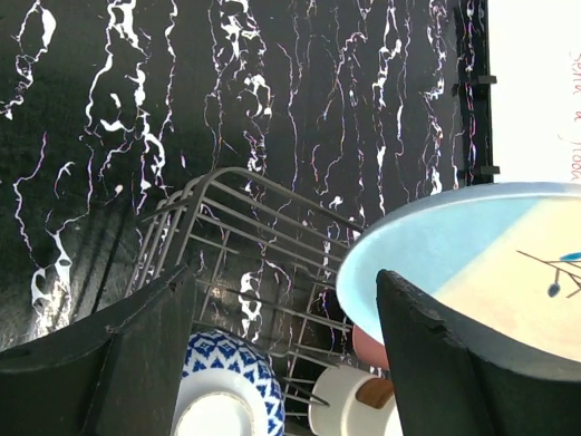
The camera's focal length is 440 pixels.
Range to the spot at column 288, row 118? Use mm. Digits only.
442
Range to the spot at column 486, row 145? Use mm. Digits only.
688
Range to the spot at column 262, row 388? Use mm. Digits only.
283
